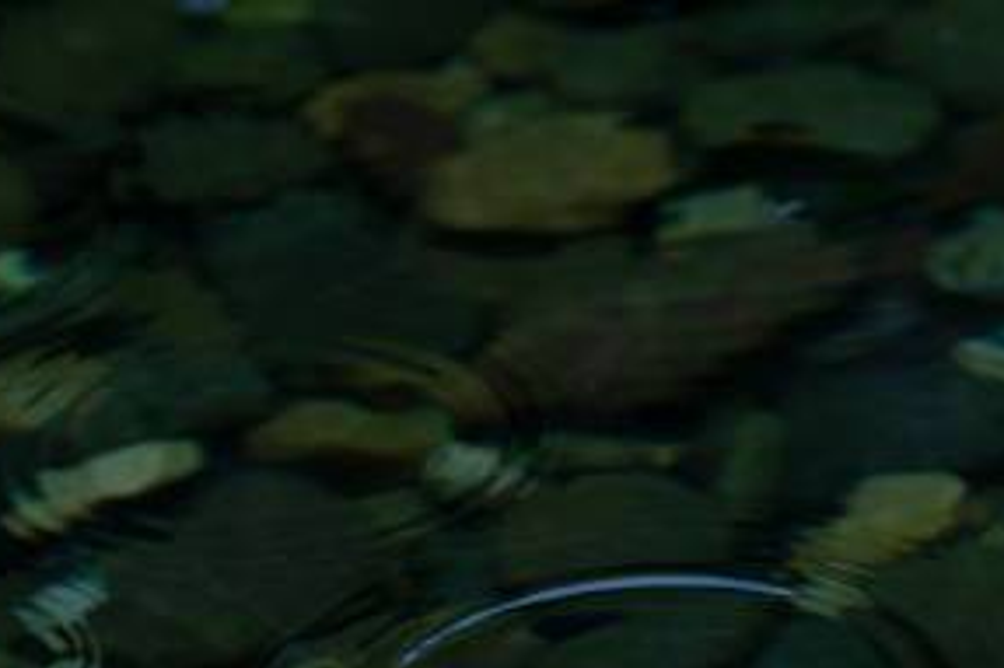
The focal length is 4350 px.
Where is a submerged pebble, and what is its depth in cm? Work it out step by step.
Position in the image: (547, 176)
Edge pixels: (425, 197), (673, 155)
Apparent size = √((673 - 425)² + (197 - 155)²) = 252 px
Physical size ≈ 8.7 cm
Depth = focal length × physical size / apparent size = 4350 × 8.7 / 252 = 150.2 cm
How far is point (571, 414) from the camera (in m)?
1.388
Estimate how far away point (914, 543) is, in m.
1.333
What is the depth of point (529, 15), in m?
1.588
